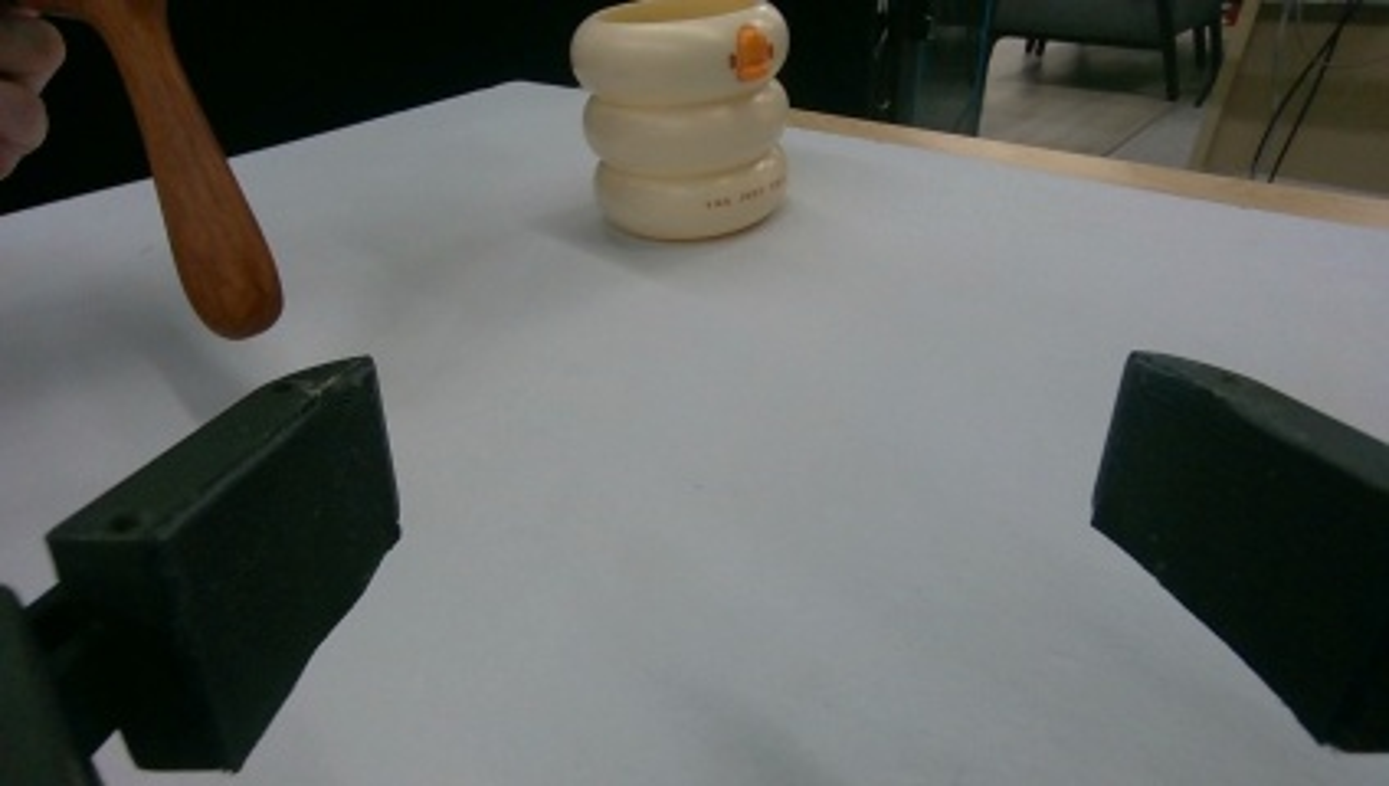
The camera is 15 centimetres above the tabletop.
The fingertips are 8 centimetres off the tabletop.
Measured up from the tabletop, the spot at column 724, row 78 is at 8 centimetres.
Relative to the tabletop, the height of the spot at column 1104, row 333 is 0 centimetres.
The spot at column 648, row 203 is 2 centimetres above the tabletop.
